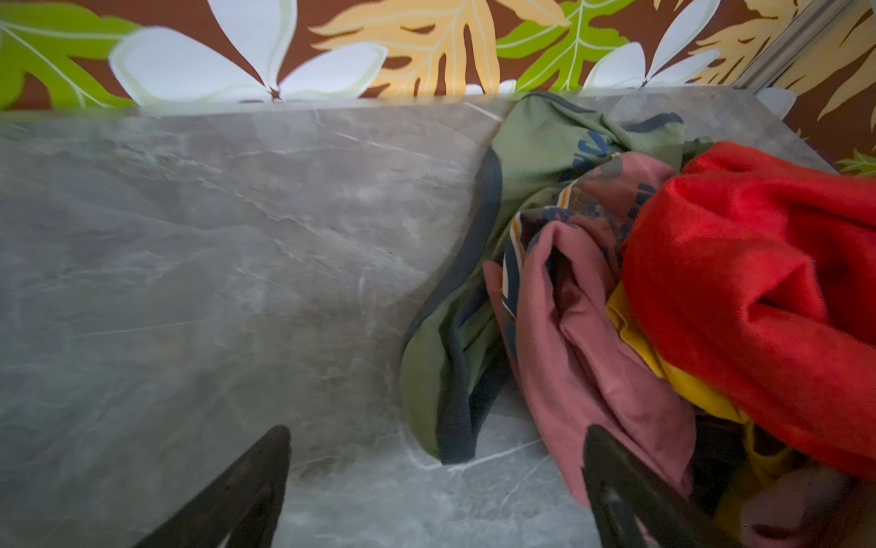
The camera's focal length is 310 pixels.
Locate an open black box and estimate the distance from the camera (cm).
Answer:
I can't see the open black box here.
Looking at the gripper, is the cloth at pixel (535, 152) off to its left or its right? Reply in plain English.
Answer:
Relative to the end effector, the cloth at pixel (535, 152) falls on the right.
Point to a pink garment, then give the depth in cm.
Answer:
(592, 332), 15.5 centimetres
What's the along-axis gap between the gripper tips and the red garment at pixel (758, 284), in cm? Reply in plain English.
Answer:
The approach depth from the fingertips to the red garment at pixel (758, 284) is about 2.3 centimetres.
